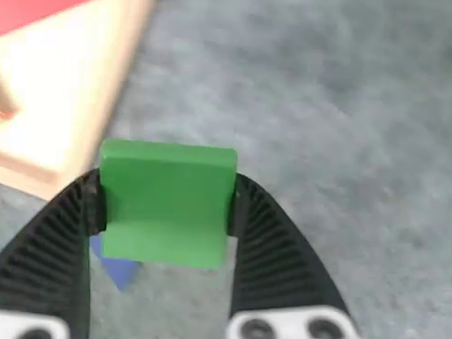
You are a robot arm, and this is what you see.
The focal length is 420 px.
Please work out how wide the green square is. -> The estimated width of the green square is 3 cm.
